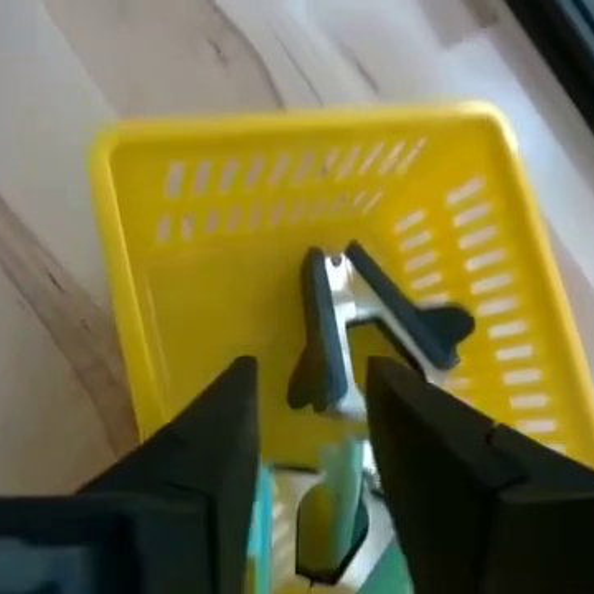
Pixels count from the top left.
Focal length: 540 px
fingertip distance (the green stapler at pixel (344, 487)): 0.05 m.
